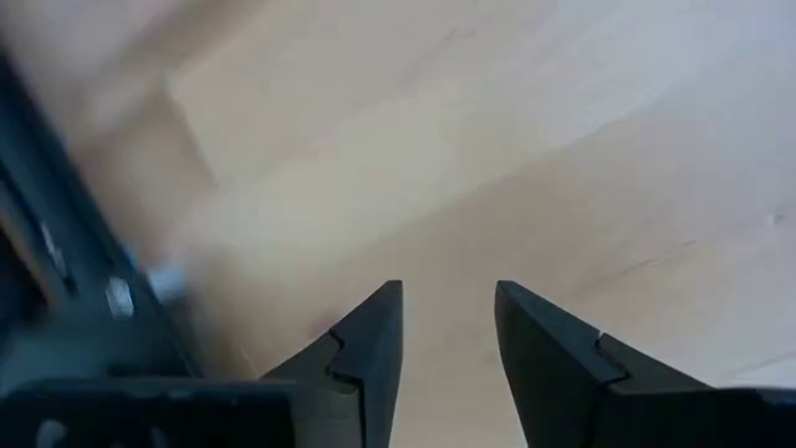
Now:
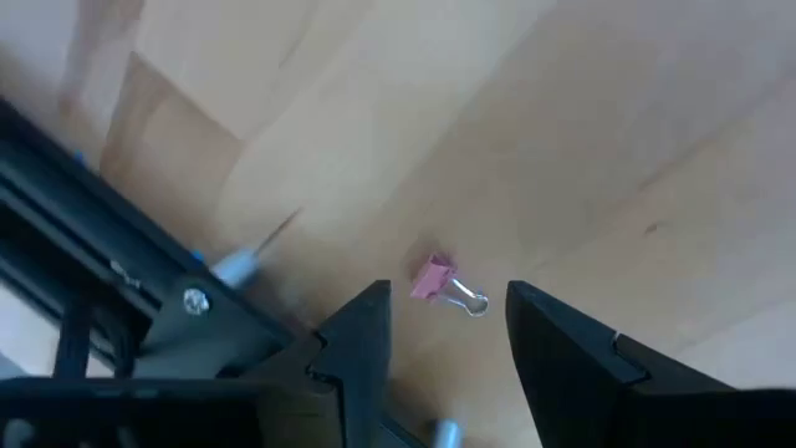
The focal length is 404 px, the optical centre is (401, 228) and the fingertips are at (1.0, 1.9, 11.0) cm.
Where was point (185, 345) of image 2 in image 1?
[81, 333]
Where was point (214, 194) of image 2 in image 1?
[172, 219]
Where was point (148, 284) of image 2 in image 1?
[76, 269]
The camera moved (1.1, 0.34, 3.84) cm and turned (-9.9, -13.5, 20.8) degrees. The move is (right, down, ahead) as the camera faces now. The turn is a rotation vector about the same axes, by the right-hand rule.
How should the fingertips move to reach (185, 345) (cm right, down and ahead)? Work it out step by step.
Same point in image 1: (81, 333)
Lens distortion: small
Corrected for the turn = (81, 333) rotated by (9.9, 13.5, -20.8) degrees = (257, 327)
Disparity in x = 257 − 185 = 72 px
Pixels from centre = 257 − 401 = -144 px
Depth = (focal length × move right − pixels from centre × move ahead) ÷ disparity = (404 × 1.1 − (-144) × 3.84) ÷ 72 = (444.4 − (-552.96)) ÷ 72 = 997.36 ÷ 72 = 13.9 cm
Right of the camera = (x − centre x) × depth ÷ focal length = (185 − 401) × 13.9 ÷ 404 = -7.4 cm
Down from the camera = (y − centre y) × depth ÷ focal length = (345 − 228) × 13.9 ÷ 404 = 4.0 cm
Offset = (right, down, depth) − fingertips = (-7.4, 4.0, 13.9) − (1.0, 1.9, 11.0) = (-8.4, 2.1, 2.9) cm
Is that point where the fingertips would close? no
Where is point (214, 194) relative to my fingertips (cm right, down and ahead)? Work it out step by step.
Same point in image 1: (172, 219)
Lens distortion: small
Corrected for the turn = (172, 219) rotated by (9.9, 13.5, -20.8) degrees = (281, 213)
Disparity in x = 281 − 214 = 67 px
Pixels from centre = 281 − 401 = -120 px
Depth = (focal length × move right − pixels from centre × move ahead) ÷ disparity = (404 × 1.1 − (-120) × 3.84) ÷ 67 = (444.4 − (-460.8)) ÷ 67 = 905.2 ÷ 67 = 13.5 cm
Right of the camera = (x − centre x) × depth ÷ focal length = (214 − 401) × 13.5 ÷ 404 = -6.2 cm
Down from the camera = (y − centre y) × depth ÷ focal length = (194 − 228) × 13.5 ÷ 404 = -1.1 cm
Offset = (right, down, depth) − fingertips = (-6.2, -1.1, 13.5) − (1.0, 1.9, 11.0) = (-7.2, -3.0, 2.5) cm
Is that point where the fingertips would close? no
